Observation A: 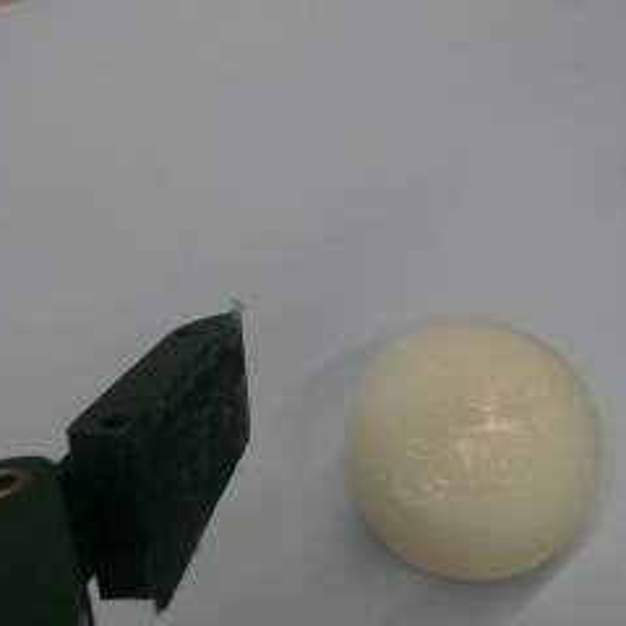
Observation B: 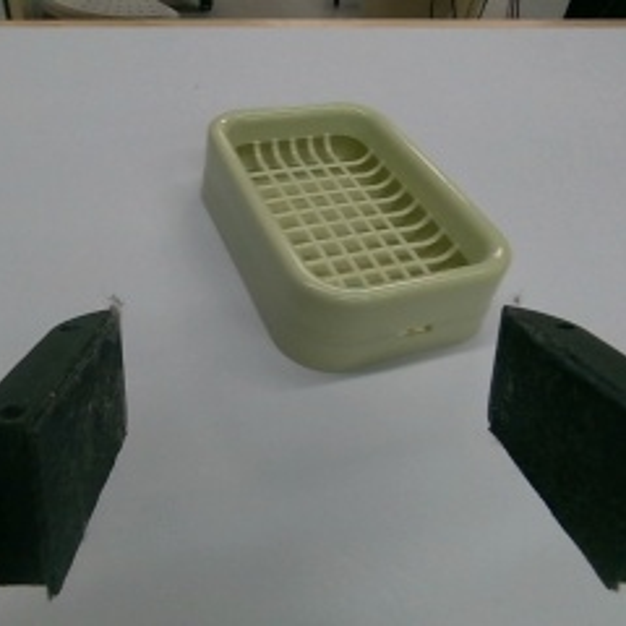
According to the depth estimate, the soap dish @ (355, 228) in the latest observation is 22.8 centimeters from the camera.
